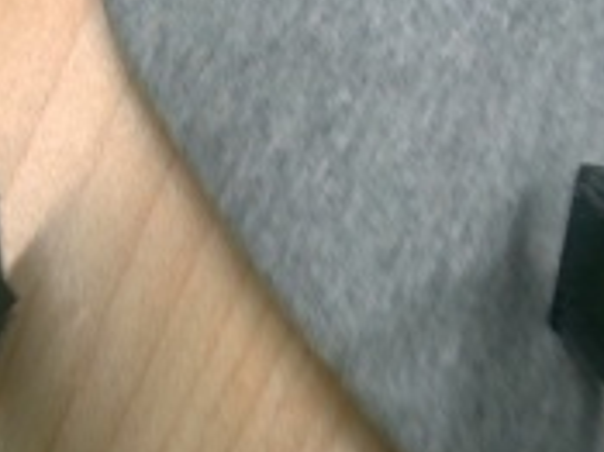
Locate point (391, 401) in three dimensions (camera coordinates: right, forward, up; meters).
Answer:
(0.012, 0.102, -0.023)

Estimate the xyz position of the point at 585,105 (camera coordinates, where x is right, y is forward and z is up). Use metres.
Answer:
(0.044, 0.121, 0.019)

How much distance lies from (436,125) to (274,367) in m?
0.04

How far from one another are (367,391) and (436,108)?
45 millimetres

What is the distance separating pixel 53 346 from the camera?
9.9 centimetres

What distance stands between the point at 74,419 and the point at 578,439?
0.07m

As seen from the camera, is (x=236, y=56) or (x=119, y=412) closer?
(x=119, y=412)

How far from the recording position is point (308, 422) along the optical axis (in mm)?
100

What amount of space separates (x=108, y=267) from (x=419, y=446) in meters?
0.05

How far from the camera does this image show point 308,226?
0.358 feet

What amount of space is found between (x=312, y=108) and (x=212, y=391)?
45 millimetres

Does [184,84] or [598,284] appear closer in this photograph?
[598,284]

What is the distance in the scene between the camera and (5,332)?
9.7cm

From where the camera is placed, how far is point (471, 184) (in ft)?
0.38

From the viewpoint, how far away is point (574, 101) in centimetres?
12.1

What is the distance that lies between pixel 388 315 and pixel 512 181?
0.03m

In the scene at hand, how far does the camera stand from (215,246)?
10.7 centimetres

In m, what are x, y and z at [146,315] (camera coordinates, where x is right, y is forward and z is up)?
(-0.022, 0.102, -0.012)

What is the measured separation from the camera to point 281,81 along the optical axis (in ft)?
0.38

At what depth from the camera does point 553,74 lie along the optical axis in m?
0.12
